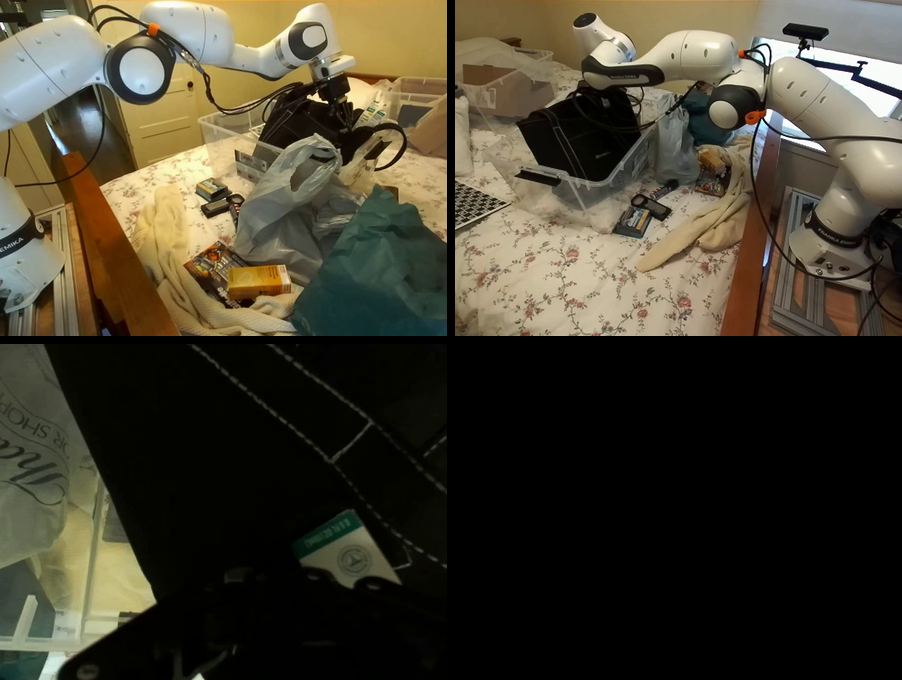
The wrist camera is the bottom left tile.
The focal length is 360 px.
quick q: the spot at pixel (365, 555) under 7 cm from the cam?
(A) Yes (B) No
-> B
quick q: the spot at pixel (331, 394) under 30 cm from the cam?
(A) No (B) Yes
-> B
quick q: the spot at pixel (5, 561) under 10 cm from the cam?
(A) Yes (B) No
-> B
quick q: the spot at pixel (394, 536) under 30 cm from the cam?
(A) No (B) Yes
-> B
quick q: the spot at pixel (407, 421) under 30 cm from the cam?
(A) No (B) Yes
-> B
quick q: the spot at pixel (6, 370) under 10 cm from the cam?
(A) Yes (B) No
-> B
